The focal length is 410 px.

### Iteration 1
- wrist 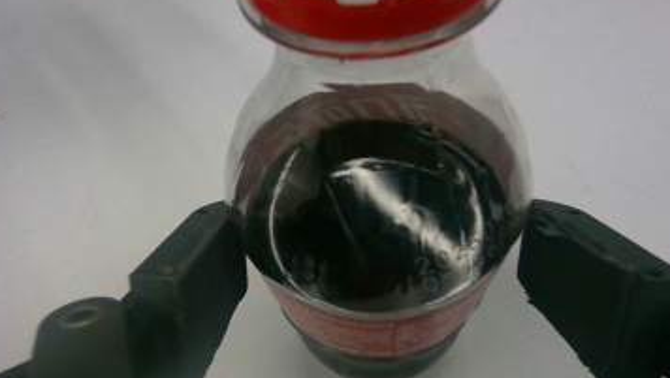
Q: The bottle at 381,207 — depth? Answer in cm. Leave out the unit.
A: 6.9

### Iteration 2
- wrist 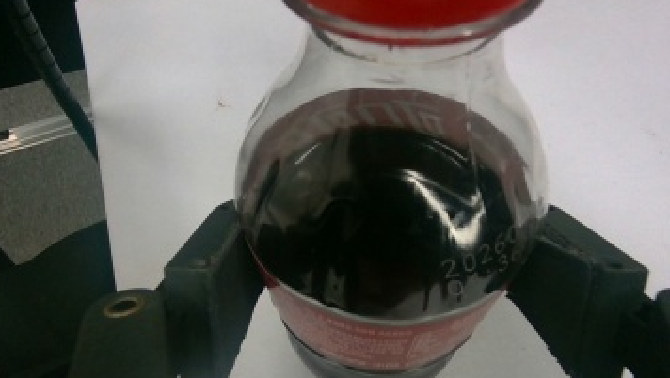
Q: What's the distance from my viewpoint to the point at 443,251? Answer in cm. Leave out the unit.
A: 6.9
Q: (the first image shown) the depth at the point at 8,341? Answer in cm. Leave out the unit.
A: 17.2

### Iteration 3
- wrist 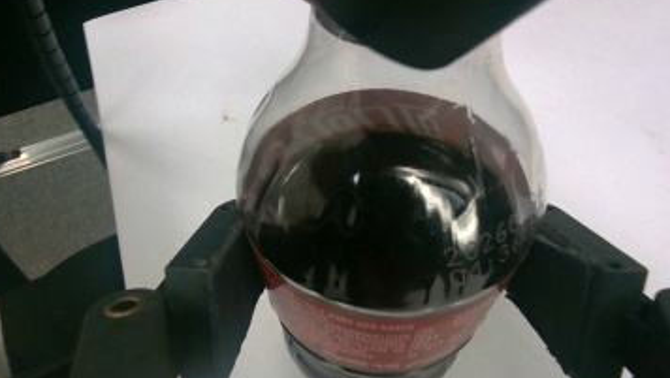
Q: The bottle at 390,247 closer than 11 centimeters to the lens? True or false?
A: true

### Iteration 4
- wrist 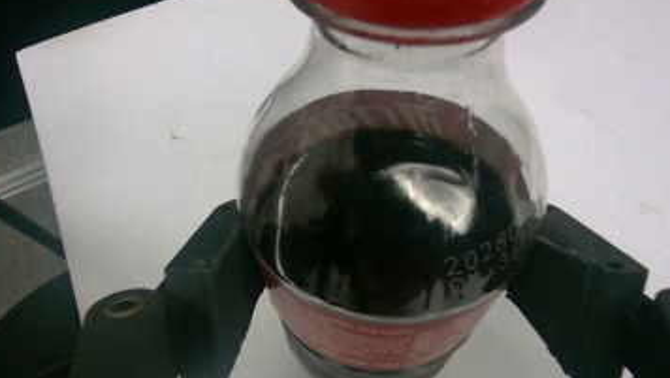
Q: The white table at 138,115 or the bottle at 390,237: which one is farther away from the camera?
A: white table

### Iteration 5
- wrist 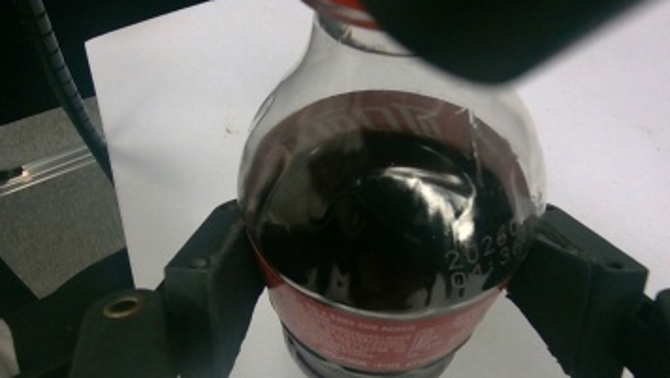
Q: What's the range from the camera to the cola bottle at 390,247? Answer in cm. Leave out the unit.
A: 6.9
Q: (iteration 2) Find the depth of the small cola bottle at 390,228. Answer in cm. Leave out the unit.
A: 6.8

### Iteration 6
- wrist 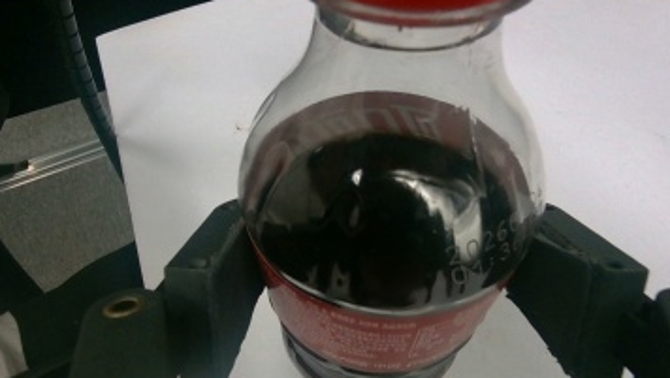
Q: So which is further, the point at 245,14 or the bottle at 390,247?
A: point at 245,14
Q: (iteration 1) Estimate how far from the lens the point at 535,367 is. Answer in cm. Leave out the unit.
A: 14.6
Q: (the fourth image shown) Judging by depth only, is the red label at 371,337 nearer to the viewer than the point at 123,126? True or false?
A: true
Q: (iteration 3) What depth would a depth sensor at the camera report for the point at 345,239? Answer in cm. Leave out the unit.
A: 6.9
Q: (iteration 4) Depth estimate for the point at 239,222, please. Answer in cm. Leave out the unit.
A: 8.9
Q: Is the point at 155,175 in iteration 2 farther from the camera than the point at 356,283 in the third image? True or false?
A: true
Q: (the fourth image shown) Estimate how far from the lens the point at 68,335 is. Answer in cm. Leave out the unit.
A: 27.7
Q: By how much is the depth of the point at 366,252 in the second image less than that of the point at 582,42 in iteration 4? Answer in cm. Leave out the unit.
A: 23.0
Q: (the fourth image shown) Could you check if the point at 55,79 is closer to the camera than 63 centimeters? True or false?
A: true
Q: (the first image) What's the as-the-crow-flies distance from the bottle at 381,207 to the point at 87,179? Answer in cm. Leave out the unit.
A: 20.5
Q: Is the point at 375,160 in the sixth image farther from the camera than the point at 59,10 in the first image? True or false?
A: false
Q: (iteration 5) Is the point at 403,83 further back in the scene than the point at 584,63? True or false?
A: false
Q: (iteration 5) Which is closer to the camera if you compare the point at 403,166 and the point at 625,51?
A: point at 403,166
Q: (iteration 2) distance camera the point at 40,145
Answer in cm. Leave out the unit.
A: 98.1
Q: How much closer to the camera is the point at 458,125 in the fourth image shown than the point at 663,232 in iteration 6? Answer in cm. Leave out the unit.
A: 13.8
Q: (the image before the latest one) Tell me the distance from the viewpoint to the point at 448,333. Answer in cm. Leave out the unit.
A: 8.1
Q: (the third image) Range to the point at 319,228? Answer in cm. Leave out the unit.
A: 7.1
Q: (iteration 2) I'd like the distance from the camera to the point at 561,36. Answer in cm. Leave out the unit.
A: 30.3
